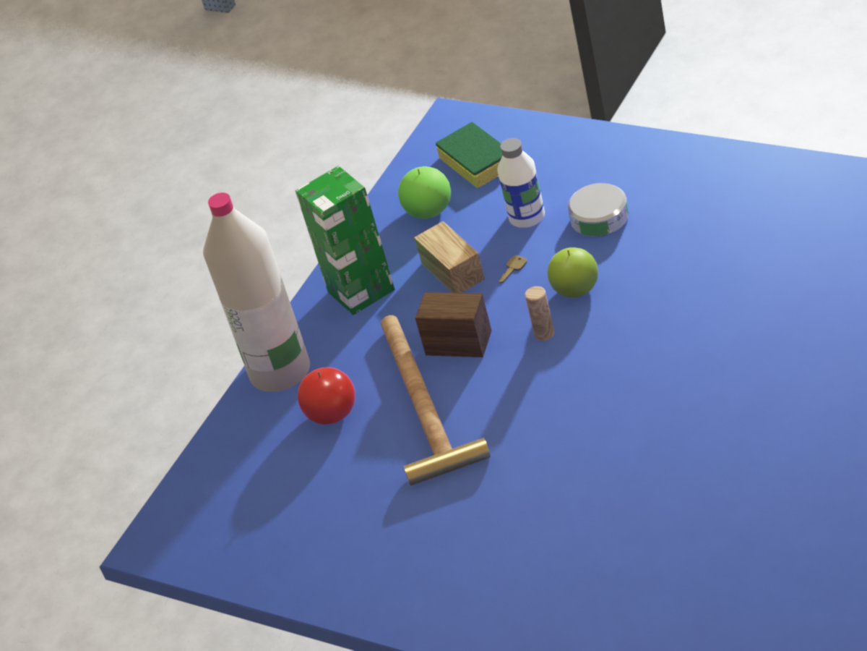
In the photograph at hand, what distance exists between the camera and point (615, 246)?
9.416ft

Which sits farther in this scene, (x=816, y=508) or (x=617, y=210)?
(x=617, y=210)

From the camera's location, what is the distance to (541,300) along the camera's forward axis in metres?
2.710

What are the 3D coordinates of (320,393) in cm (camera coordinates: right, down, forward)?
(-15.0, 8.9, 267.7)

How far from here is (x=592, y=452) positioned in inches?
101.98

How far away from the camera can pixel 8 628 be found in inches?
142.06

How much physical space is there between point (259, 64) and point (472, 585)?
8.191 ft

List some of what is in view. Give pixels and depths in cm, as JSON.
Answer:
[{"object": "can", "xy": [597, 210], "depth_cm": 288.1}, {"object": "bottle", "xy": [253, 298], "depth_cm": 267.8}]

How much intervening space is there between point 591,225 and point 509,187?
0.129 m

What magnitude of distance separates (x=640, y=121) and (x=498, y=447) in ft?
5.909

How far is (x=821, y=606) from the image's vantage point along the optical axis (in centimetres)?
234.1

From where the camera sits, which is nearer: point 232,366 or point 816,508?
point 816,508

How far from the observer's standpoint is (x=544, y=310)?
2723 mm

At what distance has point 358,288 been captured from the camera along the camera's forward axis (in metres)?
2.855

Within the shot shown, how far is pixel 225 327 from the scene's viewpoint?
160.78 inches

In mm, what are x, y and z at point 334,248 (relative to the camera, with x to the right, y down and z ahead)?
(-136, -106, 2793)

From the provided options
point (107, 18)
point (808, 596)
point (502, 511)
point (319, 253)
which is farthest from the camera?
point (107, 18)

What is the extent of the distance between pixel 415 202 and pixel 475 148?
156mm
